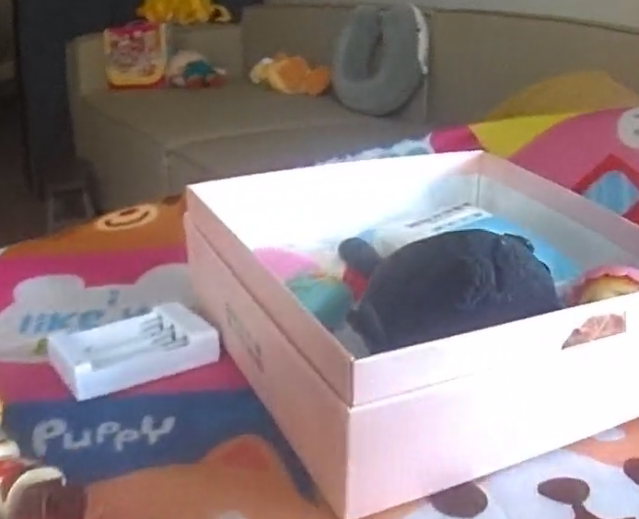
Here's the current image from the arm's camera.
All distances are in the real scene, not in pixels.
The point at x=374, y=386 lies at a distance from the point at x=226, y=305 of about twelve centimetres.
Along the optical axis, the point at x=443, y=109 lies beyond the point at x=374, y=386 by one hundred thirty-two centimetres.
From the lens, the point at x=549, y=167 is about forty-six centimetres away.
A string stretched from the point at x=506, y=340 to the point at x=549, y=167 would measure twenty-six centimetres.
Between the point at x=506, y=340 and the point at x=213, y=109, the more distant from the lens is the point at x=213, y=109.
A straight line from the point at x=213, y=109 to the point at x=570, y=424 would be one hundred fifty-one centimetres long.
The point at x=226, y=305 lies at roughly thirty-one centimetres from the camera.
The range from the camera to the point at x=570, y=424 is twenty-six centimetres.
